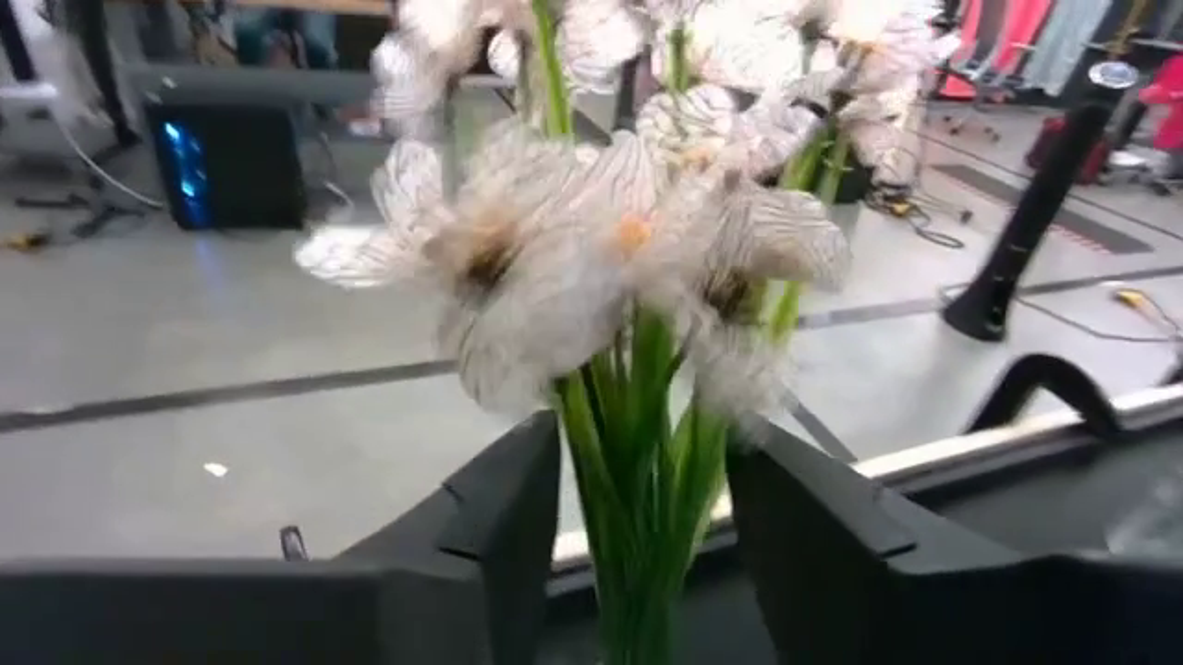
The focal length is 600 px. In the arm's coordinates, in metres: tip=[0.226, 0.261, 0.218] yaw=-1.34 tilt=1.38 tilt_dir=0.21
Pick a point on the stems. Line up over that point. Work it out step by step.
Stems: at (636, 460)
Where the gripper would land: (651, 442)
Error right in the image ≈ -0.003 m
Error up in the image ≈ -0.003 m
Image right, in the arm's axes = (cos(yaw), sin(yaw)) = (cos(-1.34), sin(-1.34)) = (0.229, -0.973)
Image up, in the arm's axes = (-sin(yaw), cos(yaw)) = (0.973, 0.229)
Move = error right × image right + error up × image up = -0.003 × (0.229, -0.973) + (-0.003) × (0.973, 0.229) = (-0.004, 0.002) m
Target = tip + move = (0.226, 0.261) + (-0.004, 0.002) = (0.222, 0.263) m
Distance to move = √((-0.004)² + 0.002²) = 0.004 m
Already lined up (within 0.02 m)? 0.004 < 0.02, so yes
